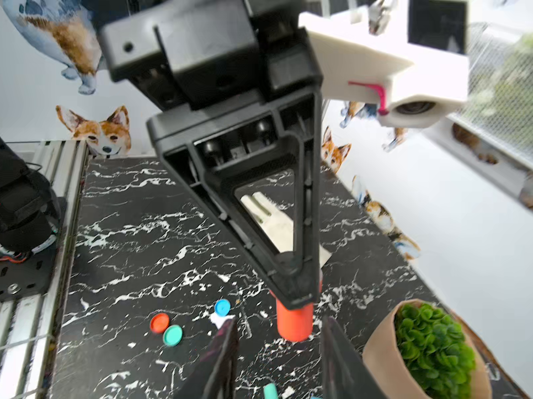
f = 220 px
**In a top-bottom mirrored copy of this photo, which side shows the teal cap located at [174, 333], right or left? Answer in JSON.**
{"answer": "left"}

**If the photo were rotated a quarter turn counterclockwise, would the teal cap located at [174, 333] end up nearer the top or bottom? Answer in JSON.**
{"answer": "bottom"}

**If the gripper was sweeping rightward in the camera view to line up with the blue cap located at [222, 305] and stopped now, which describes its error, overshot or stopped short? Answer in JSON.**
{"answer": "overshot"}

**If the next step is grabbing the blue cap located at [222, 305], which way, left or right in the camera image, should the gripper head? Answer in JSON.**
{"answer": "left"}

